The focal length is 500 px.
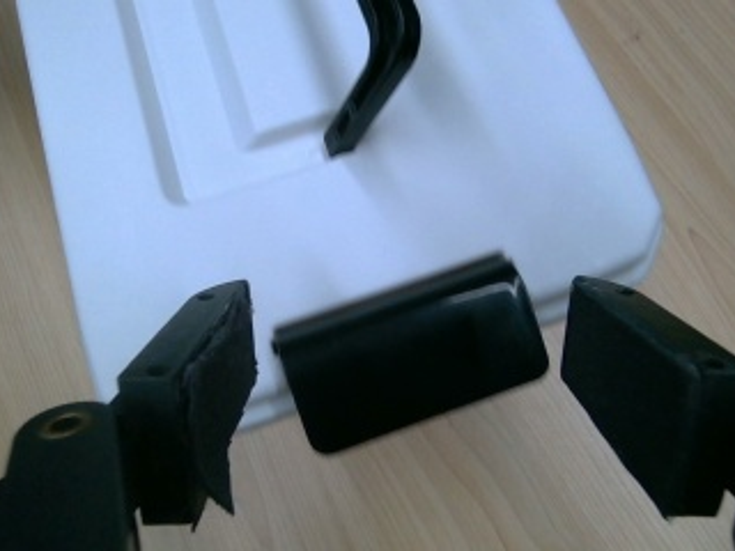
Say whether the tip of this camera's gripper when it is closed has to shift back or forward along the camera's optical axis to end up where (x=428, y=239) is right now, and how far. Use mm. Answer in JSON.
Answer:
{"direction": "forward", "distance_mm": 32}

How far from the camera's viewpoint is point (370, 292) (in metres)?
0.140

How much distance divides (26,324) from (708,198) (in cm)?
41.1

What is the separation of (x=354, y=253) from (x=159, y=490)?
0.283 ft

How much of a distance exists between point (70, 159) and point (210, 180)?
44mm

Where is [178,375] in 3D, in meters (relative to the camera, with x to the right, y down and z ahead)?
(-0.025, 0.013, 0.067)

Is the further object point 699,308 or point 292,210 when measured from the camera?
point 699,308

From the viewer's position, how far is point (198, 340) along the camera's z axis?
2.97 inches

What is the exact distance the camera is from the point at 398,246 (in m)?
0.144

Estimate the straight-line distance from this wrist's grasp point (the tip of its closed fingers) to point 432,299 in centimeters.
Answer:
1.8

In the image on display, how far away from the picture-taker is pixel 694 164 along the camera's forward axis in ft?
0.996

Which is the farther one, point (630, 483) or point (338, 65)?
point (630, 483)

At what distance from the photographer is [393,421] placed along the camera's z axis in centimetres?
12.9

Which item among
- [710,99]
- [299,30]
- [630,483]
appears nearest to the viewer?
[299,30]

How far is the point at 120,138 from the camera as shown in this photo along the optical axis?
6.13 inches

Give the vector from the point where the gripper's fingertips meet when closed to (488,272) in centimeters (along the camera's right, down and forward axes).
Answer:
(2.3, -0.7, 1.9)

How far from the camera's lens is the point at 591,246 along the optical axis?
14.5 centimetres

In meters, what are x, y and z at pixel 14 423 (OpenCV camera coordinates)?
(-0.195, 0.082, 0.275)

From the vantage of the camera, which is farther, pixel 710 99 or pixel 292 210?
pixel 710 99

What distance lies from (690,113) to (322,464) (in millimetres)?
309

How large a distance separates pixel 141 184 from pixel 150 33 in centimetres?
5.9

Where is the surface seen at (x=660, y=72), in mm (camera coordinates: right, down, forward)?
(190, -132, 322)

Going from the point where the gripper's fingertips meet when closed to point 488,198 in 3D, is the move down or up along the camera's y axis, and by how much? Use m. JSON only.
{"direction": "up", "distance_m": 0.029}

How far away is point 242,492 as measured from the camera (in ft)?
0.858

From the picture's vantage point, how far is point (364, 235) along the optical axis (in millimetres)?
145

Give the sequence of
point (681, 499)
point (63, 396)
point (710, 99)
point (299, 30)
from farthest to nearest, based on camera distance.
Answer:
point (710, 99) → point (63, 396) → point (299, 30) → point (681, 499)

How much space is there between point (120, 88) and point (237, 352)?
0.392 ft
